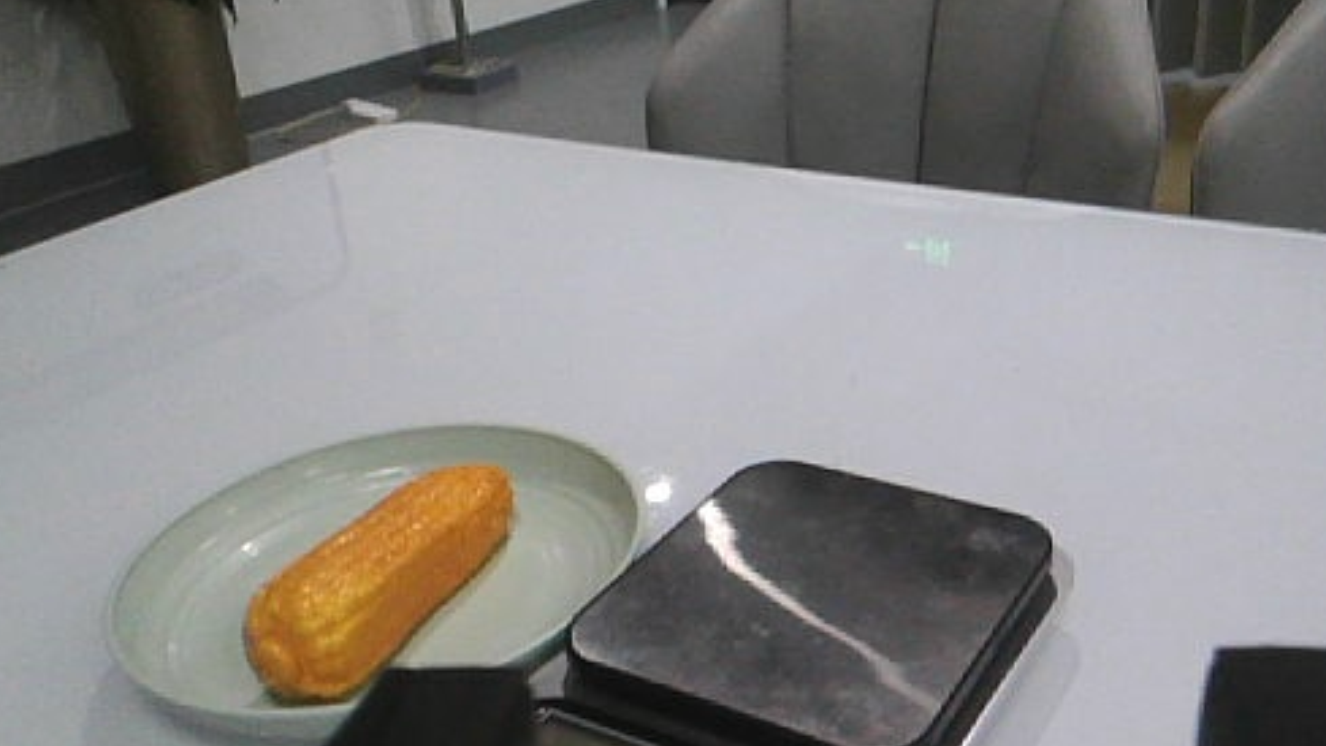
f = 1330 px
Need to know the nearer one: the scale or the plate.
The scale.
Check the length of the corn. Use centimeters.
12.6 centimetres.
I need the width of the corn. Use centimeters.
4.4 centimetres.
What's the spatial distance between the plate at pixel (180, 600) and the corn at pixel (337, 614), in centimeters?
10.2 centimetres.
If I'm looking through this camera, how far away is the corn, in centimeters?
46.3 centimetres.
